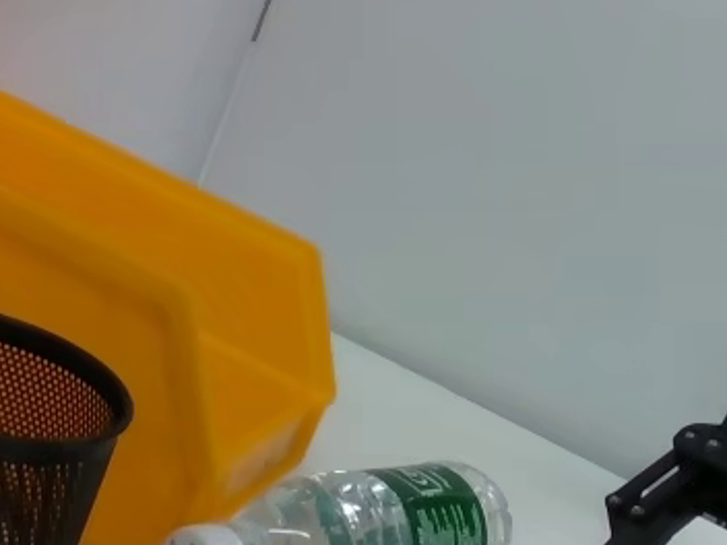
Need the closer of pixel (676, 318) and pixel (579, 527) to the camera.
Answer: Pixel (579, 527).
Estimate depth: pixel (407, 391). Give it in inches.
Answer: Approx. 32.2 inches.
Pixel (114, 89) is how far from the camera? Give it in inches.
Answer: Approx. 28.6 inches.
Measure the straight-line distance from pixel (364, 323) to pixel (579, 527). Give it in inches.
Answer: Approx. 9.3 inches.
Does pixel (364, 323) or pixel (137, 502) sit farther from the camera?
Answer: Pixel (364, 323).
What distance is pixel (556, 261) from the camera at? Give it in inches.
Answer: Approx. 32.8 inches.
